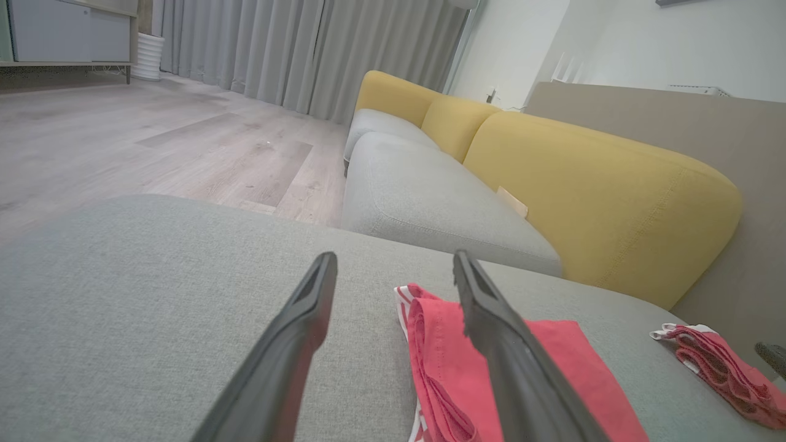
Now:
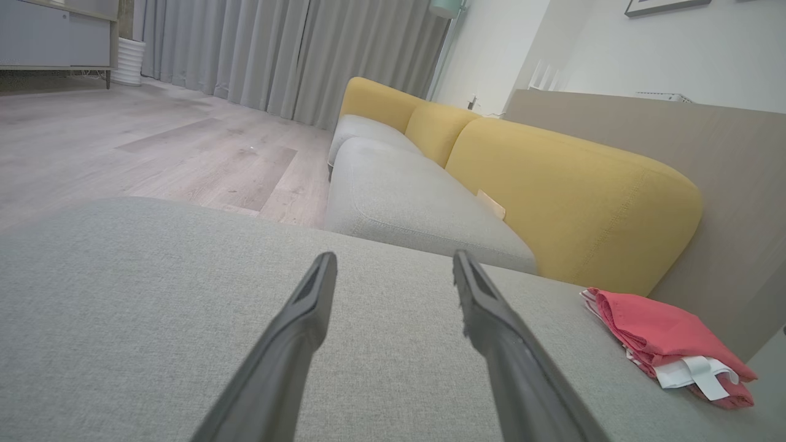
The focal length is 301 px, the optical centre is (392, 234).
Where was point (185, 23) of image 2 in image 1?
[202, 17]
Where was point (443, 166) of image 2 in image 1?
[461, 161]
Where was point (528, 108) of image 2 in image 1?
[551, 101]
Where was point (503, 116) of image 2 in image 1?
[525, 110]
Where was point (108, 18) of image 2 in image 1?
[128, 14]
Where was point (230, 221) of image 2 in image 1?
[250, 221]
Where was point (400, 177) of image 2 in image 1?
[419, 173]
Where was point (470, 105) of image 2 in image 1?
[489, 99]
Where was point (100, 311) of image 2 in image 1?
[116, 321]
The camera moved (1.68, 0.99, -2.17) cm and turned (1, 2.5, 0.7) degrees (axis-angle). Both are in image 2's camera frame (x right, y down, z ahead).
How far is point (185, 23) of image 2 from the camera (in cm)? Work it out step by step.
Match in image 1: (202, 17)
Lens distortion: too large to triangulate
Depth by eye ~ 294.3 cm
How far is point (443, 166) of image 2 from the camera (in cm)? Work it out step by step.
Match in image 1: (461, 161)
Lens distortion: small
With the camera's turn undone = (461, 161) rotated by (-1, -2.5, -0.7) degrees = (446, 166)
Disparity in x = 446 - 443 = 3 px, too small to triangulate
Depth by eye ~ 182.3 cm
